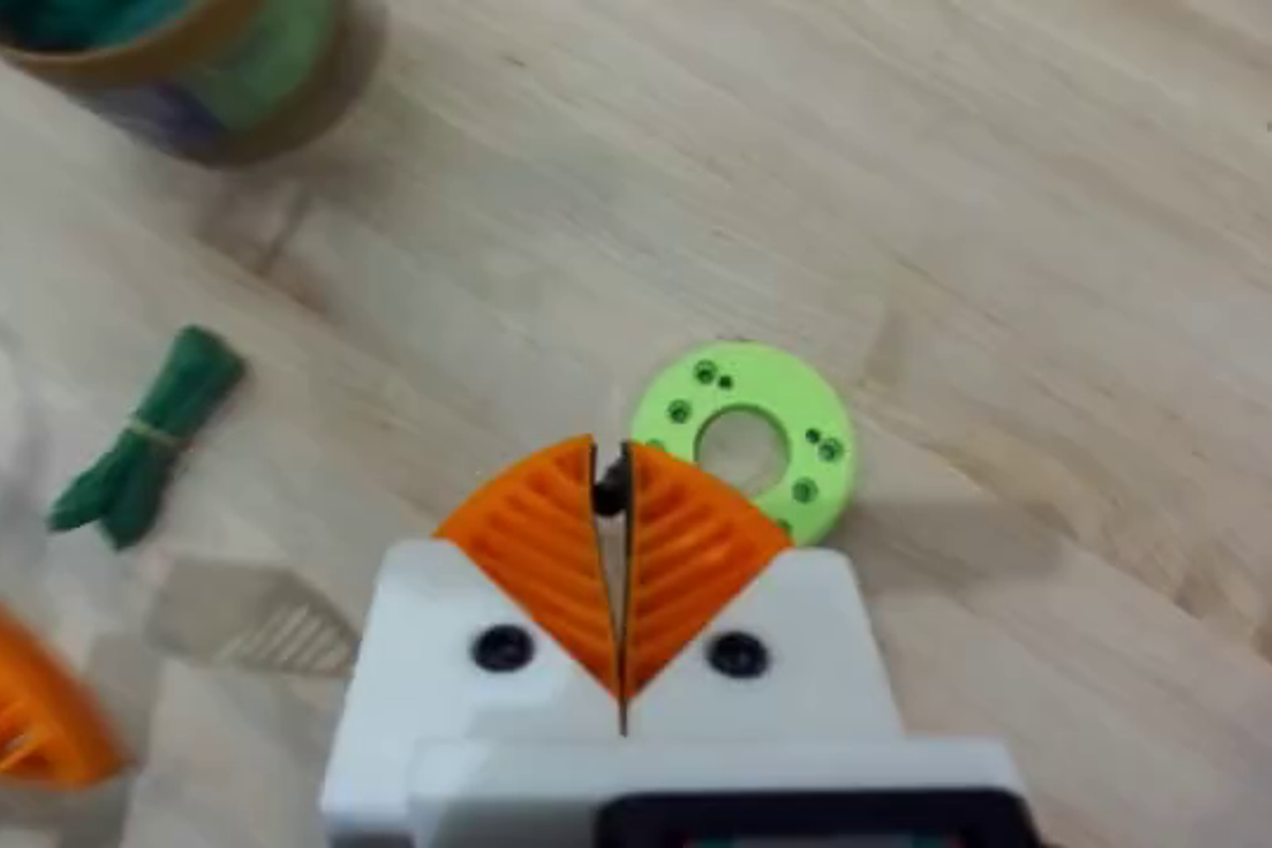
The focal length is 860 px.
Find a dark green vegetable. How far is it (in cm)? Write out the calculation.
Location: (154, 436)
Endpoints: (97, 522), (227, 346)
Size in the image = √((227 − 97)² + (522 − 346)²) = 219 px
Actual size ≈ 9.0 cm
Depth = focal length × actual size / size in the image = 860 × 9.0 / 219 = 35.3 cm
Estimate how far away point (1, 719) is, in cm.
19.9
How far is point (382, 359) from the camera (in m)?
0.38
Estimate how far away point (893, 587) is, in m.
0.35
